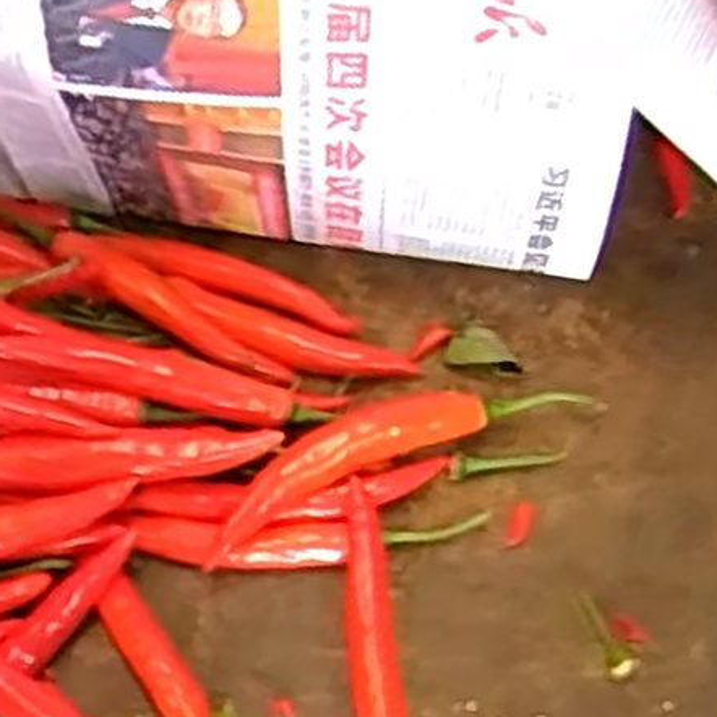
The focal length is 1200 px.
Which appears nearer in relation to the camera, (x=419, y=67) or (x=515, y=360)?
(x=419, y=67)

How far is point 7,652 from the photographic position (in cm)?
49.4

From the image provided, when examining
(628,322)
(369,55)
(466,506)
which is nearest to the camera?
(369,55)

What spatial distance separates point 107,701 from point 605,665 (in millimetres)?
214

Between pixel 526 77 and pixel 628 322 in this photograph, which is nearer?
pixel 526 77

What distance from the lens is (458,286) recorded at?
607mm

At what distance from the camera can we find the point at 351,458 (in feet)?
1.742

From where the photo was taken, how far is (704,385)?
0.569m

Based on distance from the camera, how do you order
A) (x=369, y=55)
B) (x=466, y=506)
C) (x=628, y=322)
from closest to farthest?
(x=369, y=55)
(x=466, y=506)
(x=628, y=322)

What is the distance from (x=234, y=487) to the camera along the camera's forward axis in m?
0.541

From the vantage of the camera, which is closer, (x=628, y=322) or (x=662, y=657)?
(x=662, y=657)

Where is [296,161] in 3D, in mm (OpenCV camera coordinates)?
(-27, -85, 532)

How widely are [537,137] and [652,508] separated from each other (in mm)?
174

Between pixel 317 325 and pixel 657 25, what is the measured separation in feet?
0.684

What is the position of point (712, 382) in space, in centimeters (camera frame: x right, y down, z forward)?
(16.7, 1.2, 56.9)

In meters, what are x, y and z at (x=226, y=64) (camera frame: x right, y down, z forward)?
(-0.053, -0.116, 0.489)

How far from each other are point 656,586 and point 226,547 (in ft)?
0.626

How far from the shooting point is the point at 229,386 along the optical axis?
54.3cm

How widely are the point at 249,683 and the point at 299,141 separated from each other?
0.232 meters

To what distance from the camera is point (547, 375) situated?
58.4cm

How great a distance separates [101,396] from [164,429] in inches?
1.30

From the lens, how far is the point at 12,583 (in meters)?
0.509

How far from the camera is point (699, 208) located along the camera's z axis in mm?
621
